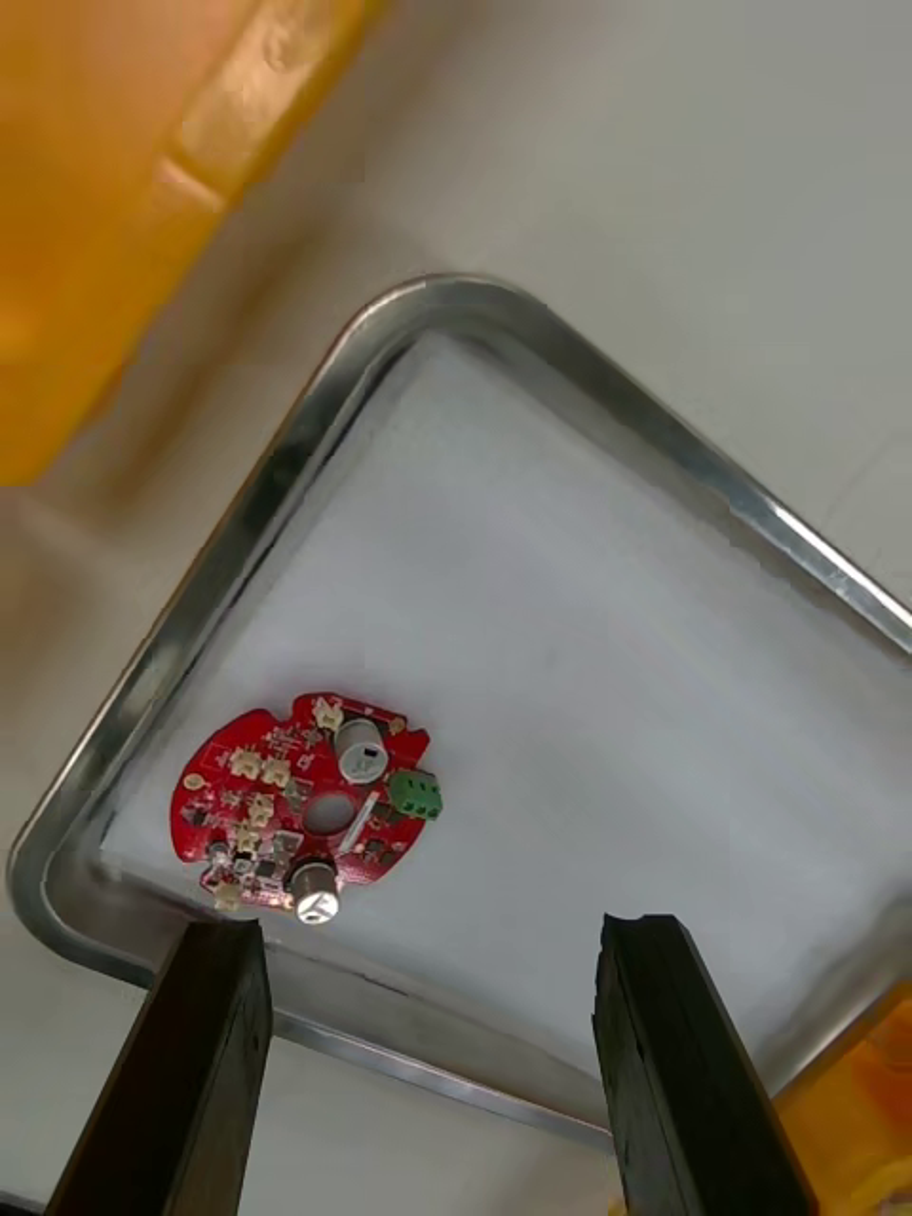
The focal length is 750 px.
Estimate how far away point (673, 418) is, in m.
0.214
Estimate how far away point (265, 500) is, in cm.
20.6
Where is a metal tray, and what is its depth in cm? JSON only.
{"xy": [86, 871], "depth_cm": 25.8}
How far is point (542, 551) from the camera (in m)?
0.251
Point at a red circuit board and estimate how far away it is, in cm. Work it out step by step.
Position in the image: (247, 800)
Opposite edges: (173, 838), (417, 764)
Size in the image = √((417 - 173)² + (838 - 764)²) = 255 px
Actual size ≈ 8.8 cm
Depth = focal length × actual size / size in the image = 750 × 8.8 / 255 = 25.9 cm
